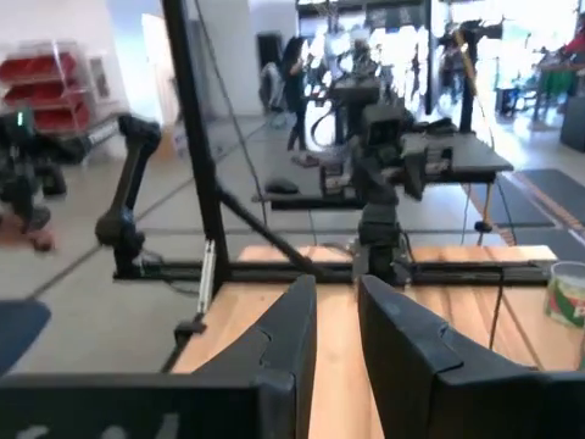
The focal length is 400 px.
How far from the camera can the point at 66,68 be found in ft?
14.14

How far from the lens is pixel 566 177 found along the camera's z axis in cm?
368.0

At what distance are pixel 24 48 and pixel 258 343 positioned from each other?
5.20 meters

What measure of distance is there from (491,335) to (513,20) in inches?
191.21

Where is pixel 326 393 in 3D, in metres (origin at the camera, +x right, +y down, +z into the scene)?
(0.052, 0.265, 0.599)

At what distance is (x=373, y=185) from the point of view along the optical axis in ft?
1.71

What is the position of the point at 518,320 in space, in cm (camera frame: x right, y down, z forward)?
(40.9, 18.2, 69.8)

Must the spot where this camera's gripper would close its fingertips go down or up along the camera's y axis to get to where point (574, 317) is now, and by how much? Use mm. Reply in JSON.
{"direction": "down", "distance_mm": 98}

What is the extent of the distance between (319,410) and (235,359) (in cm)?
57.2

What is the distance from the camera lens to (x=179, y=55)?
712 millimetres

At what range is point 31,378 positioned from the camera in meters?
0.04

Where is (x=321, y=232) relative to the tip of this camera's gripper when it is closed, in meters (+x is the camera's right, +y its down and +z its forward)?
(0.071, 0.018, 1.047)

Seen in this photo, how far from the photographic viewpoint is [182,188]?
4.30 m

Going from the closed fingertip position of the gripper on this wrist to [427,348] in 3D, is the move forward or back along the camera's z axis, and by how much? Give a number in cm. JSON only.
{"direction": "back", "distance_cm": 4.4}

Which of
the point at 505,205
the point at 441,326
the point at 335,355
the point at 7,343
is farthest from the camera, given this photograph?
the point at 505,205

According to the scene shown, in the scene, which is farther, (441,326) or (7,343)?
(7,343)

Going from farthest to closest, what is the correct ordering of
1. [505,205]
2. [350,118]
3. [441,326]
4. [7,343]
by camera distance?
[505,205]
[7,343]
[350,118]
[441,326]

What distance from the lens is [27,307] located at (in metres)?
1.24

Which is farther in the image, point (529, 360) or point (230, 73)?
point (230, 73)

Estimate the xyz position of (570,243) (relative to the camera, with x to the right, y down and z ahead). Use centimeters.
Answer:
(186.9, 15.9, 257.6)

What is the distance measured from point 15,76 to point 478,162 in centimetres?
473.6

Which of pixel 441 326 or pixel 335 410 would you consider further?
pixel 335 410

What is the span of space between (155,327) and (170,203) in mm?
3177

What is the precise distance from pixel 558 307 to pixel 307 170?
3.612 ft

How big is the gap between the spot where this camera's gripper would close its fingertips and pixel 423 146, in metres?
0.46

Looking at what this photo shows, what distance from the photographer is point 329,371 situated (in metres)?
0.64

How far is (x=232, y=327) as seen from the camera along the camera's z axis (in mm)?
773
